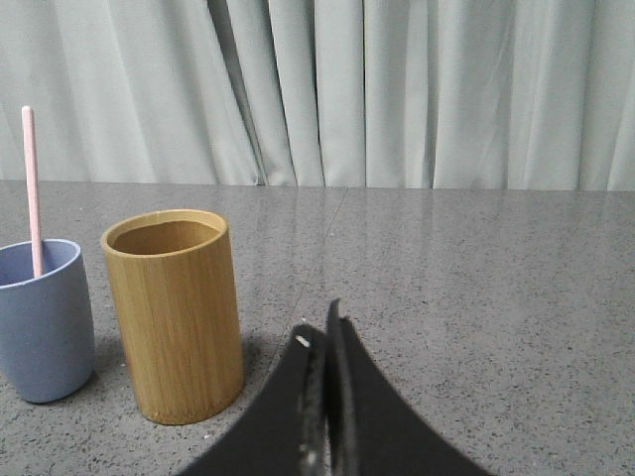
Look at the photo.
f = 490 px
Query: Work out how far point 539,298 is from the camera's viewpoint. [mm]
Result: 470
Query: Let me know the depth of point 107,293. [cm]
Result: 52.0
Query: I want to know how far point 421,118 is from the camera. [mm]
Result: 764
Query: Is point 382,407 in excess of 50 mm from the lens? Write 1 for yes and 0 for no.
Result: 1
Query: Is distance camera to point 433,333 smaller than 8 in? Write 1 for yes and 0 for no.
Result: 0
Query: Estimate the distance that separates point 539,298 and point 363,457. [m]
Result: 0.459
